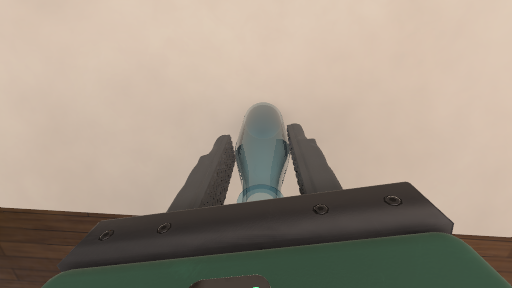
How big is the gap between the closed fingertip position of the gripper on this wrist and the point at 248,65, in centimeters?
12.3

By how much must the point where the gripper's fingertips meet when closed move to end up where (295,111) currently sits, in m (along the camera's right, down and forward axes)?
(0.047, -0.041, 0.098)

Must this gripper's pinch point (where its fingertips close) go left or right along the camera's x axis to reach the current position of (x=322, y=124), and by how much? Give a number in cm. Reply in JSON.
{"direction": "right", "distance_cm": 8.4}

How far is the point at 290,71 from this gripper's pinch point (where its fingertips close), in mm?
123

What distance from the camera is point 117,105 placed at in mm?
289

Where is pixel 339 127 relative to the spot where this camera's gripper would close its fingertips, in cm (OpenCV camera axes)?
(10.7, -2.1, 10.5)

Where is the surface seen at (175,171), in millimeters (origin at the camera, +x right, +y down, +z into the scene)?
(-119, 41, 325)

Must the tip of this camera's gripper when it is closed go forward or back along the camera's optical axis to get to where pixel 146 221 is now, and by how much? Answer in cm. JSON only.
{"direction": "back", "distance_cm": 10.9}

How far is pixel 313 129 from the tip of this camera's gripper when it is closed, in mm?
131

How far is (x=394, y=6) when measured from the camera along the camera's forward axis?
23.6 cm

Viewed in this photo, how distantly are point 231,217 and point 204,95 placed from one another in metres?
0.234

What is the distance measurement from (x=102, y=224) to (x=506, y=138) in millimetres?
440

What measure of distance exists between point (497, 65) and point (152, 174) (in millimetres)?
463

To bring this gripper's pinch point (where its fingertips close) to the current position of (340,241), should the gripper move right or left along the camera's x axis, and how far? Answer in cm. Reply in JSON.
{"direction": "right", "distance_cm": 1.8}

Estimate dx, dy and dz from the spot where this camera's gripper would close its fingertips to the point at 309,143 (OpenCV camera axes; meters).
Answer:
(0.029, 0.001, -0.050)

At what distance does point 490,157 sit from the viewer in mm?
299

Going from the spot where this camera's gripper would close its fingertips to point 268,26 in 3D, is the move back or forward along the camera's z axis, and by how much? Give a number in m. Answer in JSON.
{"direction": "forward", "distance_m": 0.061}

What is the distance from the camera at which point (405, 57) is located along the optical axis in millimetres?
255

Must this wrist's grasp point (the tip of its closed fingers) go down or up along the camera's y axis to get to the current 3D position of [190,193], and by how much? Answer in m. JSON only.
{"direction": "down", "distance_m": 0.026}

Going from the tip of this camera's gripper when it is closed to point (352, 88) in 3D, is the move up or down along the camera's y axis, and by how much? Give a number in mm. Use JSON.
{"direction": "up", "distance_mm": 67}
